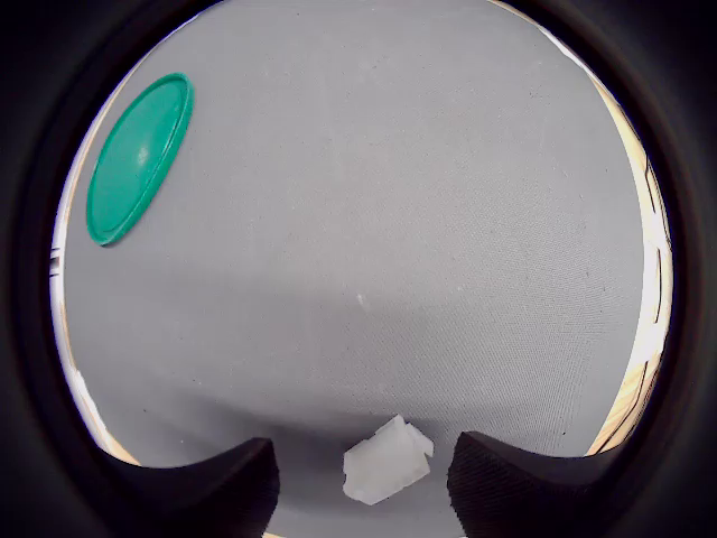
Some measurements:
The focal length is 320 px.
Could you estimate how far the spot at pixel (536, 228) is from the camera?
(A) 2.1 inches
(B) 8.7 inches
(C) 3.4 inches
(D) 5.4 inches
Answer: C
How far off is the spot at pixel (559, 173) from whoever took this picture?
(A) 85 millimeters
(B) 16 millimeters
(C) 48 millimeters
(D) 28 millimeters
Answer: A
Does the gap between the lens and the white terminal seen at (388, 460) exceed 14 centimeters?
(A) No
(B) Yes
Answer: A
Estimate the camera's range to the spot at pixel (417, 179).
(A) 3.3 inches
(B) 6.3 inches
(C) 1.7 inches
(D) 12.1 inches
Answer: A
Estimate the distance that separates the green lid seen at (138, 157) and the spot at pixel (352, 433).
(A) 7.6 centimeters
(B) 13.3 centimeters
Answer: B
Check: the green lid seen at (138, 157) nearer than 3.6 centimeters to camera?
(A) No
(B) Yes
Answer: A
